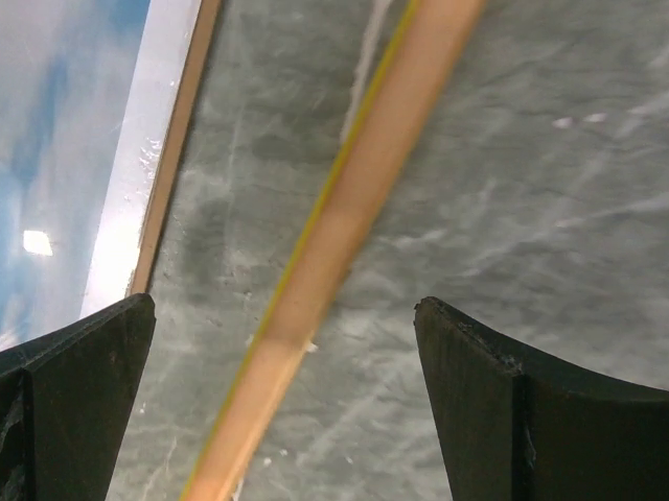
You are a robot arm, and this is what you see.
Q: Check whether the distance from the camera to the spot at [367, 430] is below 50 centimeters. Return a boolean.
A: True
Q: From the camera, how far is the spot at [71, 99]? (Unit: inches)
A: Around 5.6 inches.
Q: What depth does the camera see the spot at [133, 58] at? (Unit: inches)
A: It's roughly 5.5 inches from the lens.
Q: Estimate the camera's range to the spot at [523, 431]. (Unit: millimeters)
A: It's roughly 80 millimeters from the lens.
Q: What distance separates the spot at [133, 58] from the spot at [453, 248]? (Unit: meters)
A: Around 0.127 meters, point to point.
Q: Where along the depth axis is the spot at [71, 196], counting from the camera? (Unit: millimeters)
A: 152 millimeters from the camera.
